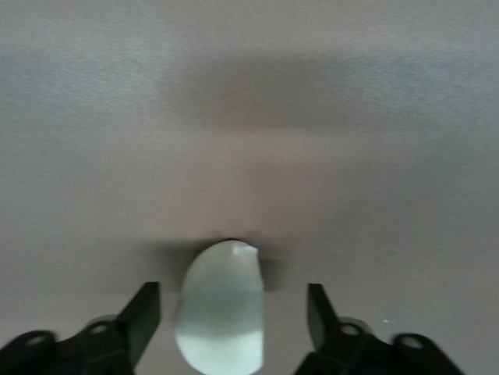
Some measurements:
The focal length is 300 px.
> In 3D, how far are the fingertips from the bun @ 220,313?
Distance from the claw tips to the bun @ 220,313 is estimated at 3.2 centimeters.
